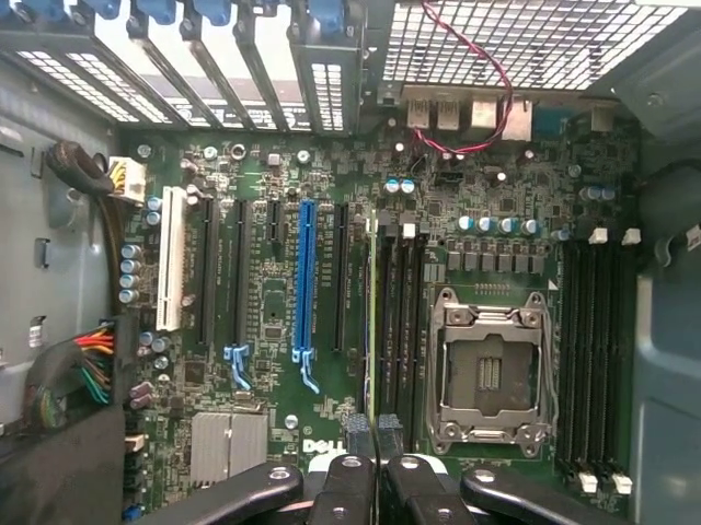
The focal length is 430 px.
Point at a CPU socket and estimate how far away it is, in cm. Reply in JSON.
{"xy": [490, 388], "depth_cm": 26.9}
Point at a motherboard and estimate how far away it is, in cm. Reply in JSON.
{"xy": [320, 281], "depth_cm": 27.3}
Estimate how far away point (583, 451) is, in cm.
26.7
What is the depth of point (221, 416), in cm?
26.6
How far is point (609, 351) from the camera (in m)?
0.270
